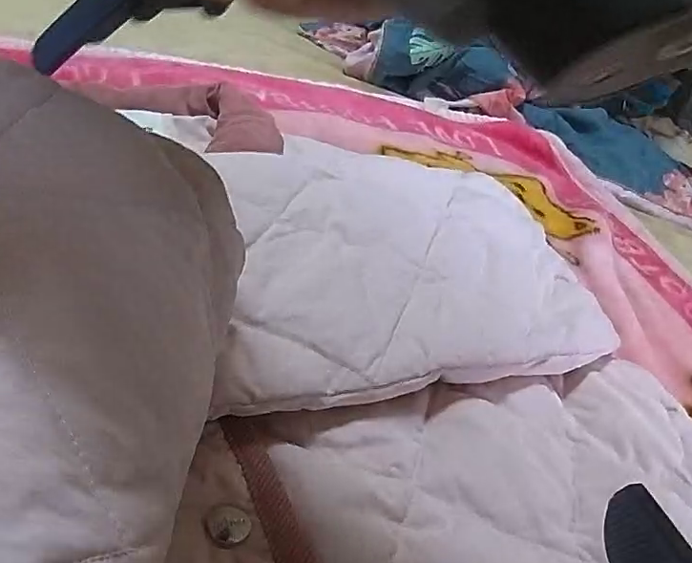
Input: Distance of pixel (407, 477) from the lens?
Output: Close to 21.1 centimeters.
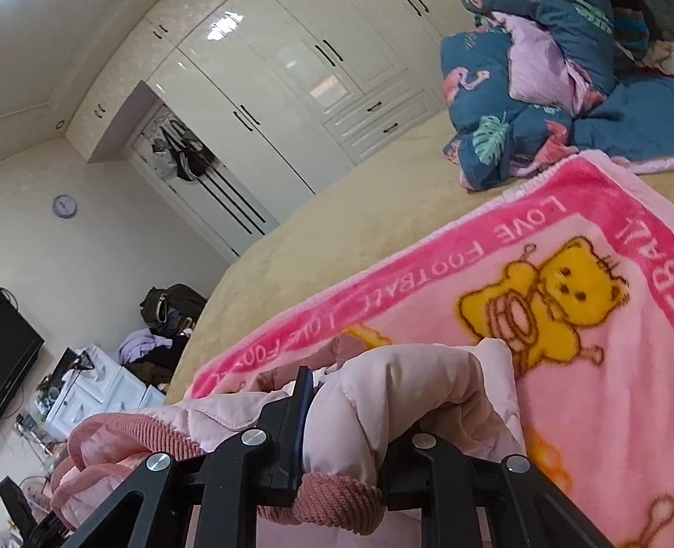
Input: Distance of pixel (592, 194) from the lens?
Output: Close to 35.3 centimeters.
